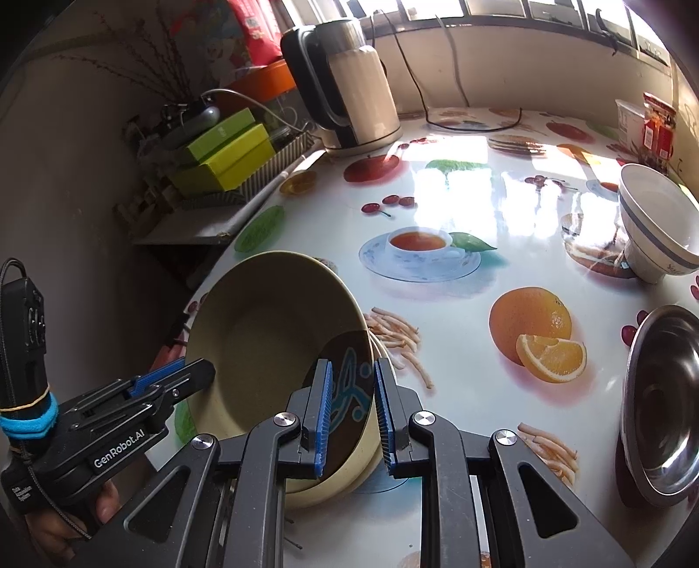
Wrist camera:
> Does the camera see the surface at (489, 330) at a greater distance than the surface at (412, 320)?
No.
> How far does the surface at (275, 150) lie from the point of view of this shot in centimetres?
49.1 centimeters.
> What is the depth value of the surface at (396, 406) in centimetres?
8.4 centimeters.
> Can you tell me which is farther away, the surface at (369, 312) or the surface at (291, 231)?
The surface at (291, 231).
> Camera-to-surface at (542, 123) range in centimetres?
31.6 centimeters.
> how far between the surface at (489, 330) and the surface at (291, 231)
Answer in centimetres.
24.5 centimeters.
